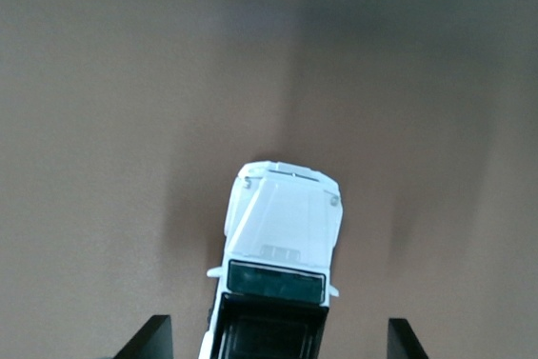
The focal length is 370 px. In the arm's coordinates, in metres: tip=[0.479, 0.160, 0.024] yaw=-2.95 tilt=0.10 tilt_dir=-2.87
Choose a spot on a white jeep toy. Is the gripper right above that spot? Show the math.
White jeep toy: at (276, 276)
Going straight down, the gripper lands at: (282, 325)
Offset right in the image ≈ -0.003 m
Offset up in the image ≈ 0.027 m
Image right, in the arm's axes = (cos(yaw), sin(yaw)) = (cos(-2.95), sin(-2.95)) = (-0.982, -0.190)
Image up, in the arm's axes = (-sin(yaw), cos(yaw)) = (0.190, -0.982)
Move = offset right * image right + offset up * image up = -0.003 * (-0.982, -0.190) + 0.027 * (0.190, -0.982) = (0.008, -0.026) m
New position = tip + move = (0.479, 0.160) + (0.008, -0.026) = (0.487, 0.134) m
Length of the move = sqrt(0.008^2 + (-0.026)^2) = 0.027 m
Lined up (within 0.02 m)? 0.027 >= 0.02, so no
